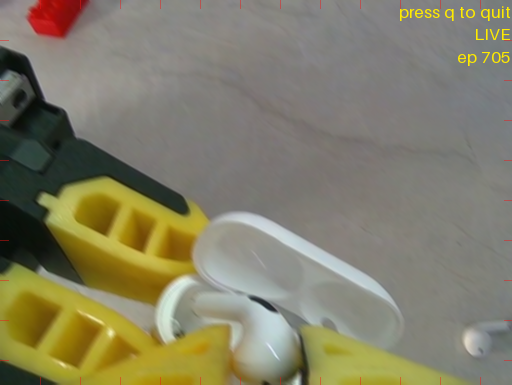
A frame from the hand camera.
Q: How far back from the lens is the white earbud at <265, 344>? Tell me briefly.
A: Approximately 8.5 centimetres.
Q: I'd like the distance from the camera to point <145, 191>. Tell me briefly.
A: 12.1 centimetres or so.
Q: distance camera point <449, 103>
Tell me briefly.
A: 35.6 centimetres or so.
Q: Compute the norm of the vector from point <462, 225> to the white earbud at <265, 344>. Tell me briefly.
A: Roughly 26.4 centimetres.
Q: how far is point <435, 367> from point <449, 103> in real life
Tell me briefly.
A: I get 21.2 centimetres.
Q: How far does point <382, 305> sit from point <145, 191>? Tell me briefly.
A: 7.1 centimetres or so.
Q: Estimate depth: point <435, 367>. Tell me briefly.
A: It's roughly 26.2 centimetres from the lens.
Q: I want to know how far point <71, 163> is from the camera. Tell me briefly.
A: 11.5 centimetres or so.
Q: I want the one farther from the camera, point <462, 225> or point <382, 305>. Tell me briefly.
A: My answer is point <462, 225>.
